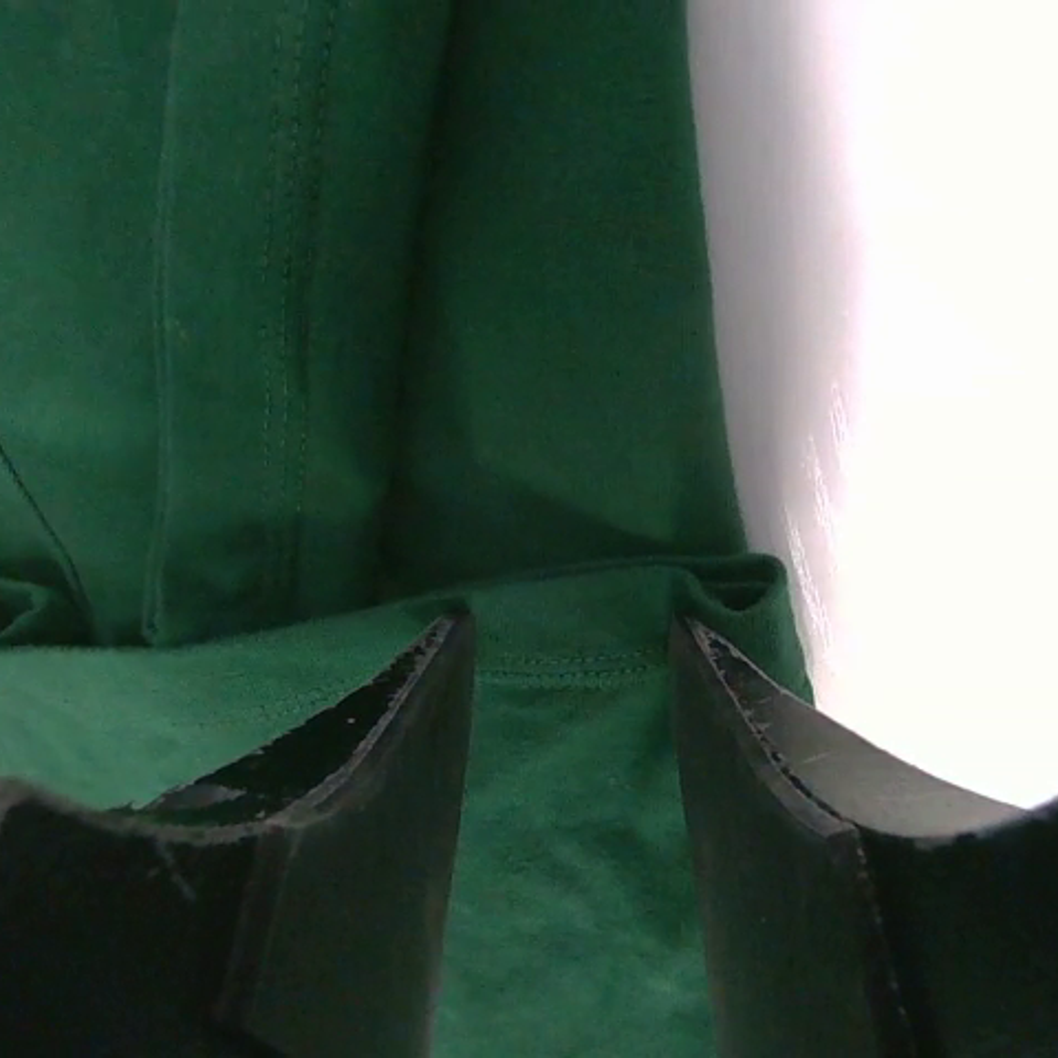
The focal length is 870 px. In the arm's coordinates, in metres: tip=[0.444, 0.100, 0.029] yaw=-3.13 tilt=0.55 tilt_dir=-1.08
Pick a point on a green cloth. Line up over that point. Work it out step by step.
Green cloth: pixel (289, 336)
Going straight down, the gripper lands at: (572, 613)
Offset right in the picture ≈ -0.044 m
Offset up in the picture ≈ 0.047 m
Picture right, in the arm's axes = (cos(yaw), sin(yaw)) = (cos(-3.13), sin(-3.13)) = (-1.000, -0.012)
Picture up, in the arm's axes = (-sin(yaw), cos(yaw)) = (0.012, -1.000)
Move = offset right × picture right + offset up × picture up = -0.044 × (-1.000, -0.012) + 0.047 × (0.012, -1.000) = (0.045, -0.046) m
New position = tip + move = (0.444, 0.100) + (0.045, -0.046) = (0.489, 0.054) m
Distance to move = √(0.045² + (-0.046)²) = 0.064 m
Lined up already (within 0.02 m)? 0.064 ≥ 0.02, so no
